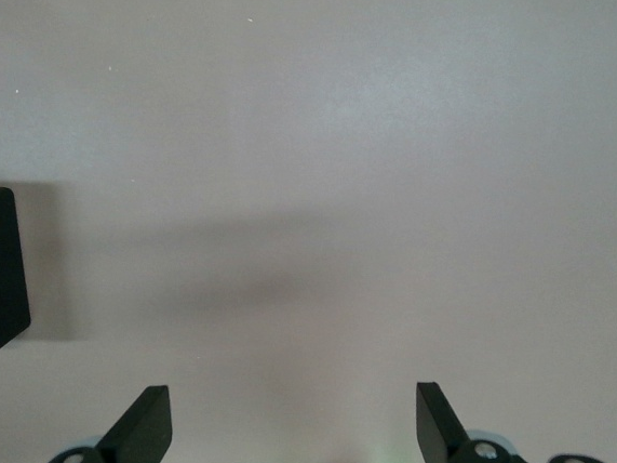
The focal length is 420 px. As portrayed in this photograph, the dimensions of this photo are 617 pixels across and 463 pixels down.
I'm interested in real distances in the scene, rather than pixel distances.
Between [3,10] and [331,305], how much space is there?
0.614 metres

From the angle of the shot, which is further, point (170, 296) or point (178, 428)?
point (178, 428)

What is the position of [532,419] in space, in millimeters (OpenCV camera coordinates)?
(358, 301, 648)

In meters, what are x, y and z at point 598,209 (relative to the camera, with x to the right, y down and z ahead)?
(0.415, -0.032, 0.581)

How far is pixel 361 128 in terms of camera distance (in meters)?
0.583

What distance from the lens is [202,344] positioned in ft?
2.165

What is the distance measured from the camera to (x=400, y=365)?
2.116 feet

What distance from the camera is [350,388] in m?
0.658

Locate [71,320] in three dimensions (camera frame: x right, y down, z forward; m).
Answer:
(-0.375, 0.141, 0.667)

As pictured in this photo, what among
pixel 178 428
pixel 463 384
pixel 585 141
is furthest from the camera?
pixel 178 428

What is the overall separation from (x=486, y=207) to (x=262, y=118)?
13.51 inches

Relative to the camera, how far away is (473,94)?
1.852 ft

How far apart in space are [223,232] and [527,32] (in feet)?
1.640

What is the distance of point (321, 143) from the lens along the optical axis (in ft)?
1.938

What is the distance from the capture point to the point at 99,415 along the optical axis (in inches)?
27.39

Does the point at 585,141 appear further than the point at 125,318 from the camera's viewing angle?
No

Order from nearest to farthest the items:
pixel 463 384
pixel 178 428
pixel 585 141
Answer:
pixel 585 141 < pixel 463 384 < pixel 178 428

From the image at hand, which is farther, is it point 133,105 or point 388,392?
point 388,392

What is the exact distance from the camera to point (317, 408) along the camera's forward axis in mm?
668

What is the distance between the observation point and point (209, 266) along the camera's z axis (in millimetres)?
636

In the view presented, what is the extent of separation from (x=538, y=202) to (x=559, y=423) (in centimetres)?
36.1

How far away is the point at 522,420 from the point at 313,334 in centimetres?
36.4

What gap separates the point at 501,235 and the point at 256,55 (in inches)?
16.89
